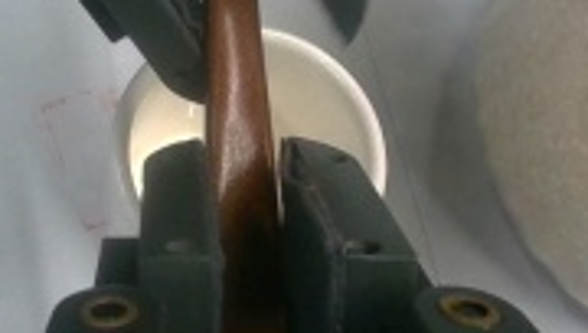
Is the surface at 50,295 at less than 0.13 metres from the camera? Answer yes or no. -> No
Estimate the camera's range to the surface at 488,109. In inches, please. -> 9 inches
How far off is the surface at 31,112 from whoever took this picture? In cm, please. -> 22 centimetres
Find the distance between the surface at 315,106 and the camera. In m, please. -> 0.18 metres
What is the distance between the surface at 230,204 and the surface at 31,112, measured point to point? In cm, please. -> 15 centimetres
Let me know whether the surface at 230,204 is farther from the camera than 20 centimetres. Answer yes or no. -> No
